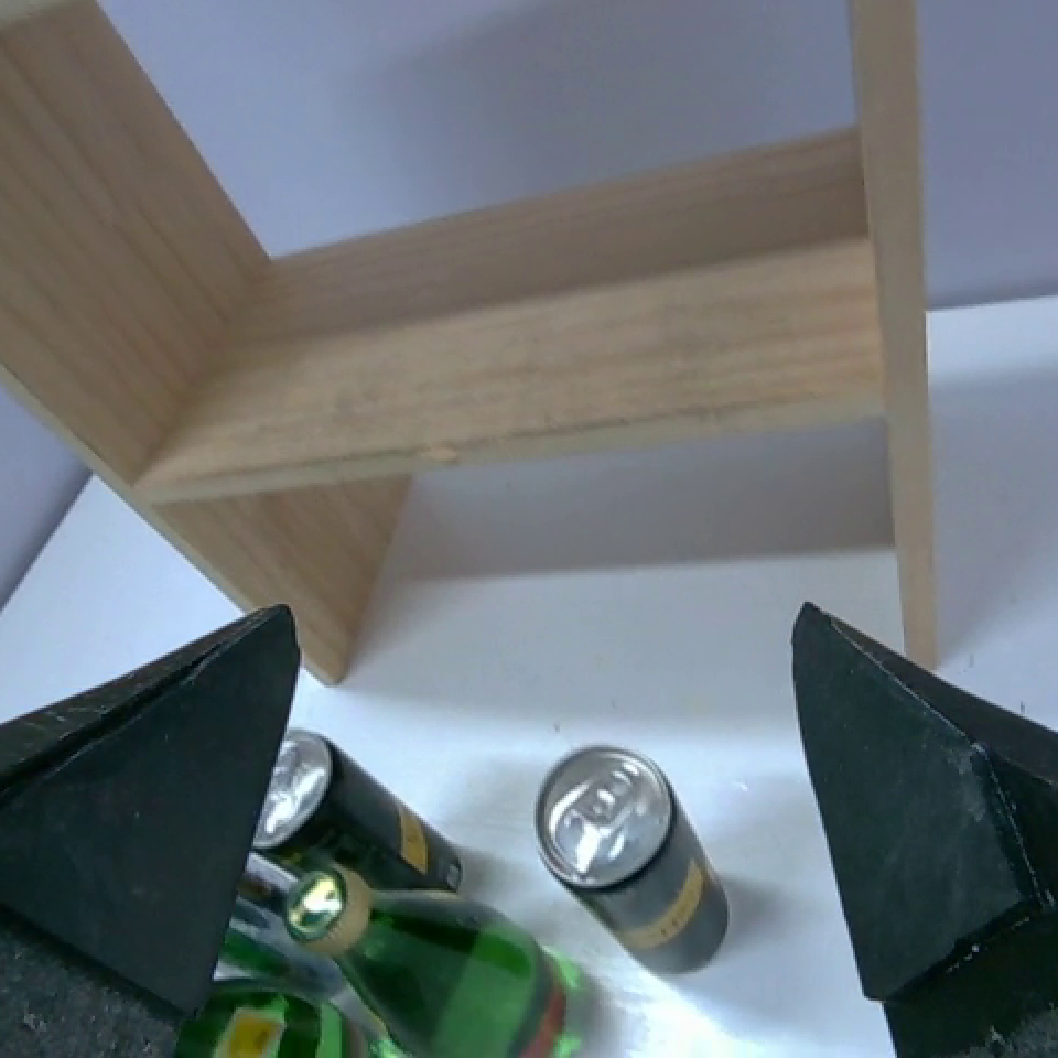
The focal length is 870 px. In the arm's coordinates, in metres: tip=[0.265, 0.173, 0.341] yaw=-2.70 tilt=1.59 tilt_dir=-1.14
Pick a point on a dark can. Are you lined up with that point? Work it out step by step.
Dark can: pixel (620, 843)
Spot straight below the gripper: (820, 1026)
Gap right in the picture ≈ -0.046 m
Gap up in the picture ≈ 0.037 m
Picture right, in the arm's axes = (cos(yaw), sin(yaw)) = (cos(-2.70), sin(-2.70)) = (-0.904, -0.427)
Picture up, in the arm's axes = (-sin(yaw), cos(yaw)) = (0.427, -0.904)
Move = gap right × picture right + gap up × picture up = -0.046 × (-0.904, -0.427) + 0.037 × (0.427, -0.904) = (0.057, -0.014) m
New position = tip + move = (0.265, 0.173) + (0.057, -0.014) = (0.322, 0.159) m
Length of the move = √(0.057² + (-0.014)²) = 0.059 m
Lined up (within 0.02 m)? 0.059 ≥ 0.02, so no
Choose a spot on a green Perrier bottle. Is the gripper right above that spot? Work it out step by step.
Green Perrier bottle: pixel (457, 981)
Spot straight below the gripper: (820, 1026)
Gap right in the picture ≈ -0.122 m
Gap up in the picture ≈ 0.002 m
Picture right, in the arm's axes = (cos(yaw), sin(yaw)) = (cos(-2.70), sin(-2.70)) = (-0.904, -0.427)
Picture up, in the arm's axes = (-sin(yaw), cos(yaw)) = (0.427, -0.904)
Move = gap right × picture right + gap up × picture up = -0.122 × (-0.904, -0.427) + 0.002 × (0.427, -0.904) = (0.111, 0.050) m
New position = tip + move = (0.265, 0.173) + (0.111, 0.050) = (0.376, 0.223) m
Length of the move = √(0.111² + 0.050²) = 0.122 m
Lined up (within 0.02 m)? 0.122 ≥ 0.02, so no
